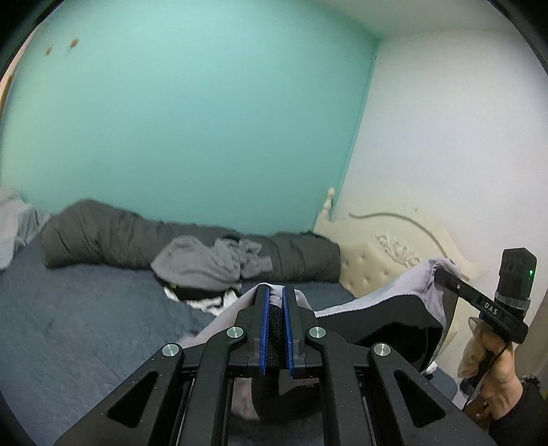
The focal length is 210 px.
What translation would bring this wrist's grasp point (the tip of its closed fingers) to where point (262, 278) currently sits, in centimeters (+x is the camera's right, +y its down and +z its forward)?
(-6.7, 21.5, 101.1)

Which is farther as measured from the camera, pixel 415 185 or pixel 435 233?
pixel 415 185

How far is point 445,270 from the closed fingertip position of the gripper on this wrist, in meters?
0.242

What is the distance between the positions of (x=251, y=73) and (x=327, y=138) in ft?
2.372

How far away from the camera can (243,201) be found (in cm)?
134.7

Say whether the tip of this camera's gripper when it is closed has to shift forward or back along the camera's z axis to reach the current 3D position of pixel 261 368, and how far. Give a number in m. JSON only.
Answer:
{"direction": "back", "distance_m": 0.063}

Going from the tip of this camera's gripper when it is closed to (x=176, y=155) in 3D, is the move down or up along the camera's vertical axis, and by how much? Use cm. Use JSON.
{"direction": "up", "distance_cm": 48.0}

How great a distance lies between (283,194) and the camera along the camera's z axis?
145.0 cm

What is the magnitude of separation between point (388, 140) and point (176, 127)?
1.361 metres

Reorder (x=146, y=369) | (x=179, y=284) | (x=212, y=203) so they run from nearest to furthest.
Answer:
(x=146, y=369) → (x=179, y=284) → (x=212, y=203)

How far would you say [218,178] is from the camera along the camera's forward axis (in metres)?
1.227

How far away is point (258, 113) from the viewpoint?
3.853 feet

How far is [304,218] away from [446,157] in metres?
1.097

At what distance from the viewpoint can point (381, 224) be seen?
3.724 ft

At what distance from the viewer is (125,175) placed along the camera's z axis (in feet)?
3.186

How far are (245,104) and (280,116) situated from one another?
248 millimetres

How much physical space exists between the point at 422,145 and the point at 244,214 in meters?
1.235

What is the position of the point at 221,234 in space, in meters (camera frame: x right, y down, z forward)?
(-0.312, 0.013, 1.201)

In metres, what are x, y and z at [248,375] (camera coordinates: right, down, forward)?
(-0.010, 0.054, 0.066)

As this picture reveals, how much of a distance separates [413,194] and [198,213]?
1304 millimetres

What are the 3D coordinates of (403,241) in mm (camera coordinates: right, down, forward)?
(700, 46, 991)

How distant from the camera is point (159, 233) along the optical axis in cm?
95.7

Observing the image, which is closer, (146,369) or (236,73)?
(146,369)

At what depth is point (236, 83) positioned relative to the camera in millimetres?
1044

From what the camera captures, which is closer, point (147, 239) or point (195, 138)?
point (147, 239)

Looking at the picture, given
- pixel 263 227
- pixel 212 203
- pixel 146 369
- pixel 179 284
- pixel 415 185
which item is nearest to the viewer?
pixel 146 369

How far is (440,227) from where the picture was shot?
0.808 metres
